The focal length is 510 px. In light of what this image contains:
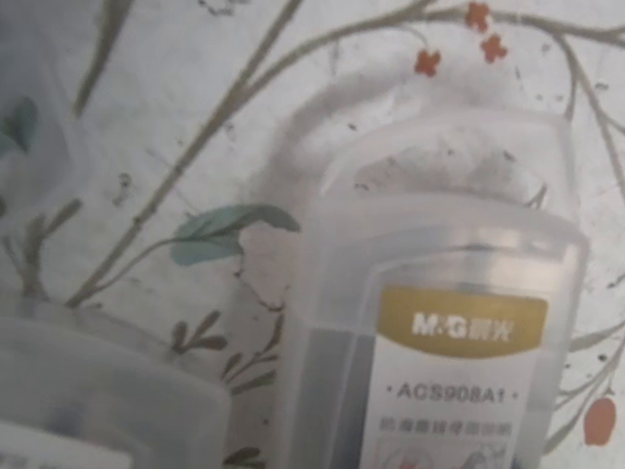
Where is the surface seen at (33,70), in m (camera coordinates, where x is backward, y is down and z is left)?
(-0.090, -0.022, 0.039)

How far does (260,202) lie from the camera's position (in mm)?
90

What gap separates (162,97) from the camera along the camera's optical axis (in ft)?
0.29

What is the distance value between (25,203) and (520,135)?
80 millimetres

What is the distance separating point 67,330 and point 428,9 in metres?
0.08

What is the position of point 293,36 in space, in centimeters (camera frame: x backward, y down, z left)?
(-8.5, -2.8, 0.2)

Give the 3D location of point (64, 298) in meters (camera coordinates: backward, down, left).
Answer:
(-0.096, 0.011, 0.040)

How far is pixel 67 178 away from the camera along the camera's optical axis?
9.2 cm

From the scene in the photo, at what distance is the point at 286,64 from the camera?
8.6 cm

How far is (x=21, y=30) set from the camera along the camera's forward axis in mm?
89

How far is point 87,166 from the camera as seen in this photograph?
92 mm

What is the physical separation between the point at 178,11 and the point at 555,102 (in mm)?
60

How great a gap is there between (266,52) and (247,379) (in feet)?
0.17

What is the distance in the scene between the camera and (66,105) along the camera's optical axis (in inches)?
3.55

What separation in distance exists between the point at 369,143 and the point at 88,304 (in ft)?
0.18

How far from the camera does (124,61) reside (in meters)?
0.09

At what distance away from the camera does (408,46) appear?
84 millimetres
